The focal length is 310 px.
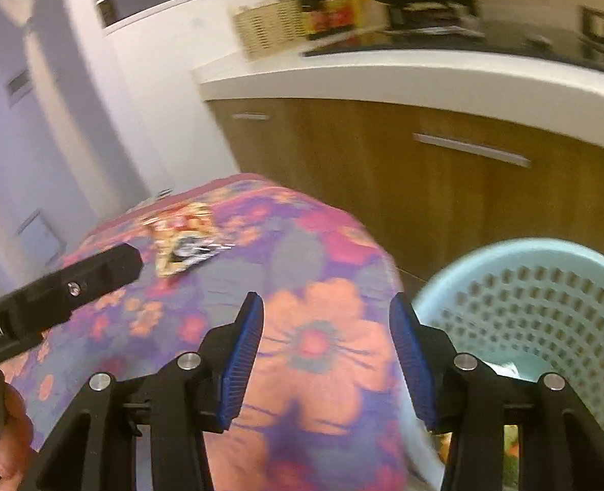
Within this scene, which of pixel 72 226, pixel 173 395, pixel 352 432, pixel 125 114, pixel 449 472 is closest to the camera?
pixel 449 472

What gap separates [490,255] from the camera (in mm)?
271

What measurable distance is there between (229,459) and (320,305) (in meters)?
0.129

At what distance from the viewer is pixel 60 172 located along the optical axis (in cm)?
144.1

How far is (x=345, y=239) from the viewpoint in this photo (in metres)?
0.285

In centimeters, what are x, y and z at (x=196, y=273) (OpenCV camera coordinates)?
(-10.6, 2.9, 30.5)

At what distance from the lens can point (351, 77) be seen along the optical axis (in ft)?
1.182

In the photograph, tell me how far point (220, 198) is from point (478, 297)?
0.337 meters

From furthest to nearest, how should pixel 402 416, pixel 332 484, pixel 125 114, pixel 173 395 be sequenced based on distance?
1. pixel 125 114
2. pixel 402 416
3. pixel 332 484
4. pixel 173 395

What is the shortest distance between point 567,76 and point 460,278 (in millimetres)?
227

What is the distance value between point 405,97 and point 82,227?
84.50 inches

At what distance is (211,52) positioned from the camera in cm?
70.1

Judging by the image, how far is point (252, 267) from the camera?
0.284 m

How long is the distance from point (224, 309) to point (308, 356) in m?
0.092

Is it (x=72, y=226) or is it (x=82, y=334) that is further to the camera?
(x=72, y=226)

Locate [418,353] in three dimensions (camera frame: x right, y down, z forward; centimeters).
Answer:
(3.4, 3.2, 8.4)

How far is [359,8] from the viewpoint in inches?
31.00

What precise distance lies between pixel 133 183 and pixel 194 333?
988 mm

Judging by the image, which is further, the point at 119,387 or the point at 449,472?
the point at 119,387

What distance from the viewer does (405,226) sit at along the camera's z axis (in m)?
0.500

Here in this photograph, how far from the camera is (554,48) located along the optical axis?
0.225m

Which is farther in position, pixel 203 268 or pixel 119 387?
pixel 203 268

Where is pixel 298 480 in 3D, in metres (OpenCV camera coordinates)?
(-0.005, 0.133, 0.142)
